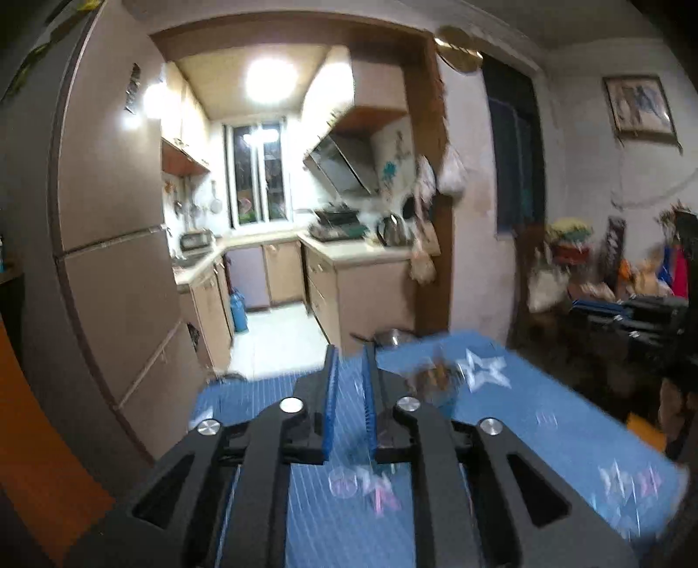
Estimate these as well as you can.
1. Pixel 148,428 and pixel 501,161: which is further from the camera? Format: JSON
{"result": "pixel 501,161"}
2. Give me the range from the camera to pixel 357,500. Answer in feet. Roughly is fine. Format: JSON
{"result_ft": 1}
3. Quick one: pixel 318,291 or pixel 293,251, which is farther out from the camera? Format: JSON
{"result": "pixel 293,251"}
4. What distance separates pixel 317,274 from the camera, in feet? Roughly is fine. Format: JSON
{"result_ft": 7}
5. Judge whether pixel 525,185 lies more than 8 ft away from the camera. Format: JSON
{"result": false}
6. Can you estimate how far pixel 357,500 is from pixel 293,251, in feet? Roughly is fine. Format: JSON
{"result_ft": 9}
